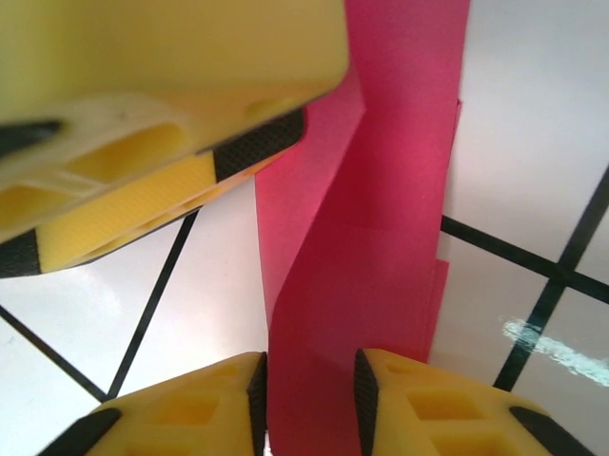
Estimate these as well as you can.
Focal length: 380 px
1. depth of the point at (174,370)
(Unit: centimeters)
Its depth is about 12.0 centimeters.
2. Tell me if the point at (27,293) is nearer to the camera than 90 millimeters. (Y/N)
N
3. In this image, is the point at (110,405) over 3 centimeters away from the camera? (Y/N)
Y
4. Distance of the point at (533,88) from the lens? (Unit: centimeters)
Approximately 9.2 centimeters.
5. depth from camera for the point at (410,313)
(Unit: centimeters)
Roughly 9.5 centimeters from the viewpoint.
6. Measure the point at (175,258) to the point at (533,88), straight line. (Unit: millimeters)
roughly 113 millimeters
